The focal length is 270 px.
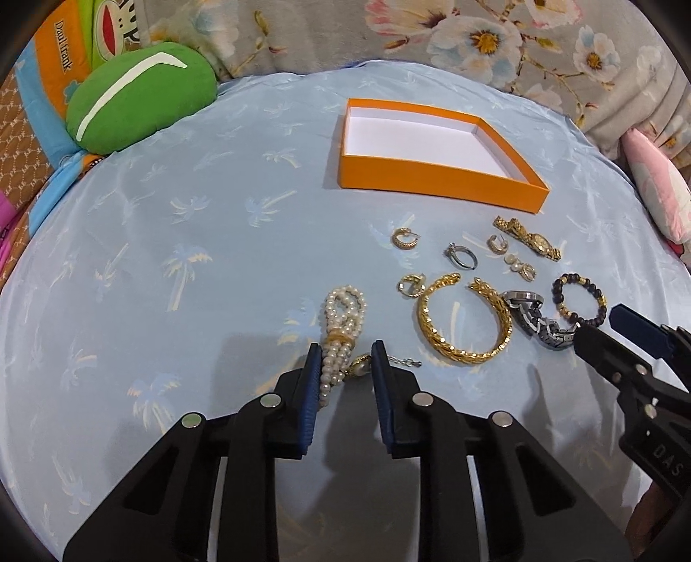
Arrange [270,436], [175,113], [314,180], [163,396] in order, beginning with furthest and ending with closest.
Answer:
[175,113]
[314,180]
[163,396]
[270,436]

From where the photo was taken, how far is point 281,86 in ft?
1.302

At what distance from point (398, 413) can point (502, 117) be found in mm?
551

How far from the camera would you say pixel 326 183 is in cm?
22.5

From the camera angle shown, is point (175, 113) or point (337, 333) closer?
point (337, 333)

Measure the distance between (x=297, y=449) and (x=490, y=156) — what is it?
0.378 metres

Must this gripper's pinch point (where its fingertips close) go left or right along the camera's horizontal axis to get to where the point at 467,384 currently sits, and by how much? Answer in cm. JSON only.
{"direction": "right", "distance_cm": 6.5}

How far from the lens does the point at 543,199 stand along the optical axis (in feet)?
0.665

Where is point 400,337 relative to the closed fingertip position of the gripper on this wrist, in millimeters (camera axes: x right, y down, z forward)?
(30, -4, 9)

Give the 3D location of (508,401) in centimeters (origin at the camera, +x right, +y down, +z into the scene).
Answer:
(9.0, 6.6, 11.5)

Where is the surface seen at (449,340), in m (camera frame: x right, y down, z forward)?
(0.059, 0.033, 0.139)

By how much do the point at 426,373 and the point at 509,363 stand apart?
54mm

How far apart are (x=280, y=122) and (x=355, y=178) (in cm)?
20.7

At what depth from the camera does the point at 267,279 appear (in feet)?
0.524

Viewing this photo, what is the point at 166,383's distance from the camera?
0.378ft

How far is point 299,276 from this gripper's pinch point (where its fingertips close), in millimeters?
56

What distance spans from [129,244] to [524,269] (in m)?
0.326

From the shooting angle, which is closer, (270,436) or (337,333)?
(270,436)

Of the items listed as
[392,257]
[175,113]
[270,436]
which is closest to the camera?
[270,436]

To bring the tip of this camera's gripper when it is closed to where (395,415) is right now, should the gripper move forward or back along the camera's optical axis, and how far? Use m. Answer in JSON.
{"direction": "back", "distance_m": 0.059}

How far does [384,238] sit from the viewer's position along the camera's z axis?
185mm

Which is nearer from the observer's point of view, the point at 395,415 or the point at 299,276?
the point at 395,415

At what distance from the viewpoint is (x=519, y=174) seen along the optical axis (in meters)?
0.243

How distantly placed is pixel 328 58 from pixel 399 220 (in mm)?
510

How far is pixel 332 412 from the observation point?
0.115 metres

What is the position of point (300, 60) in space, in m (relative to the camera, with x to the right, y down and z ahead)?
(-0.099, -0.487, 0.433)

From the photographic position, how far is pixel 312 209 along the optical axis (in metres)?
0.202
